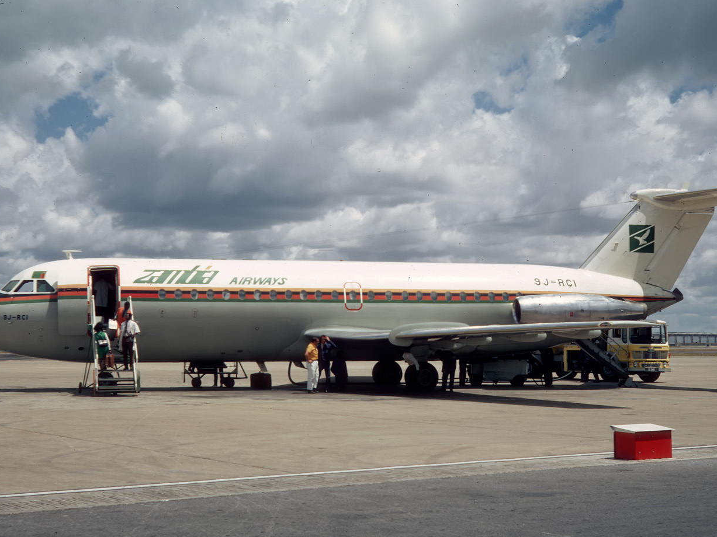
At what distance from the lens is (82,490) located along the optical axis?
995 centimetres

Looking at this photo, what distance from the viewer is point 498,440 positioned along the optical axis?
1491 cm

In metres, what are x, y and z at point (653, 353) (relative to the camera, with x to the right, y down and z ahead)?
(12.23, 3.53, 34.16)

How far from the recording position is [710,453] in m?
13.2

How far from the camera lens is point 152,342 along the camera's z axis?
2681cm

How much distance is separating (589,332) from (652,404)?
6.45 metres

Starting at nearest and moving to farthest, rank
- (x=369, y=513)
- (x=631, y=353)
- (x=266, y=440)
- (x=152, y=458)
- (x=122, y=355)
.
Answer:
1. (x=369, y=513)
2. (x=152, y=458)
3. (x=266, y=440)
4. (x=122, y=355)
5. (x=631, y=353)

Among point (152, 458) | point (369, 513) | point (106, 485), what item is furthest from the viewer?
point (152, 458)

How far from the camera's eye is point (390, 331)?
90.9ft

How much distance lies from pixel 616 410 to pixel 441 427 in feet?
21.5

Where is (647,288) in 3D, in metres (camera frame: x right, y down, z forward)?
(11.62, 0.81, 33.17)

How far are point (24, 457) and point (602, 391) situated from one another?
2196 cm

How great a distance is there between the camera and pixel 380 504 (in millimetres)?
8976

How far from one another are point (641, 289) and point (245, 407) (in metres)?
18.6

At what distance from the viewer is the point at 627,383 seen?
3284 centimetres

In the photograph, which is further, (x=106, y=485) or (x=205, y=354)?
(x=205, y=354)

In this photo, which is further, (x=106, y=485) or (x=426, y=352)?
(x=426, y=352)

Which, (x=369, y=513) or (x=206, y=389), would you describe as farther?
(x=206, y=389)

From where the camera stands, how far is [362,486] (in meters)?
10.2

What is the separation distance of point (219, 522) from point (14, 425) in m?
10.1

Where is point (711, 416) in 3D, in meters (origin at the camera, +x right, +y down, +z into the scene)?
(8.40, 3.53, 19.55)

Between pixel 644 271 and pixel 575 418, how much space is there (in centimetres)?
1564

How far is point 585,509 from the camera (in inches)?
338
